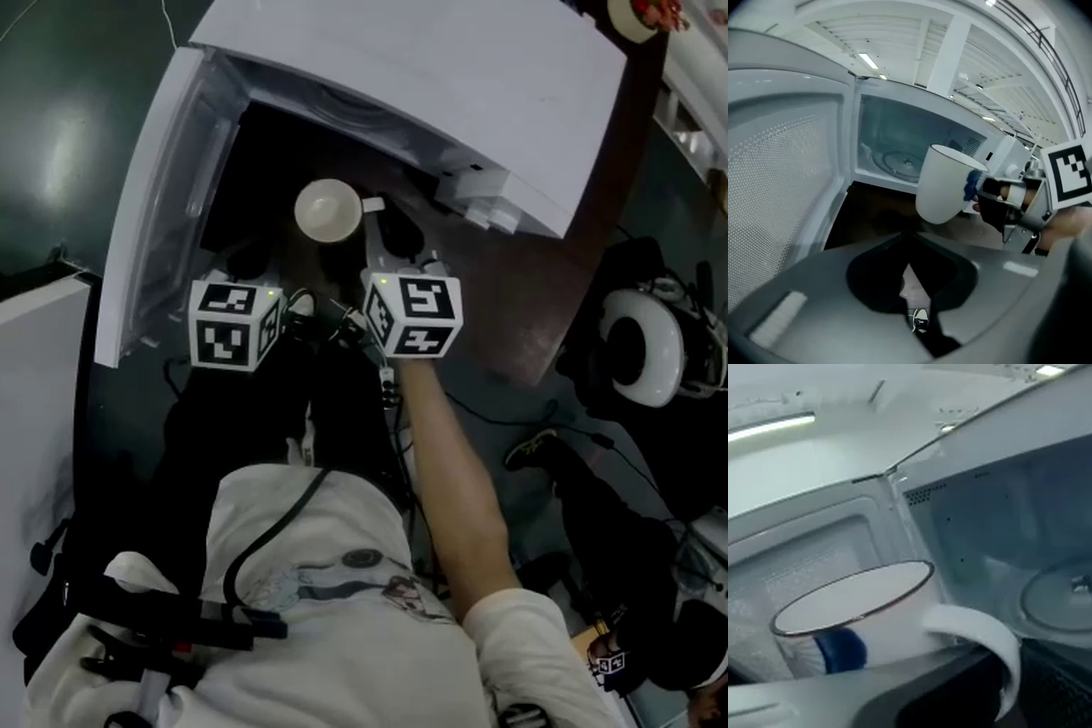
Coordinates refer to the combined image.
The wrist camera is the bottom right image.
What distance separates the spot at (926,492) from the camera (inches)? about 12 inches
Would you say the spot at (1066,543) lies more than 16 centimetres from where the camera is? yes
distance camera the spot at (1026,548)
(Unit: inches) about 15 inches
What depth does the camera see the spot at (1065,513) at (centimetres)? about 35 centimetres
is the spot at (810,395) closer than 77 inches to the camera no
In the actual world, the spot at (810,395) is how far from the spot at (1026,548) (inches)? about 133 inches
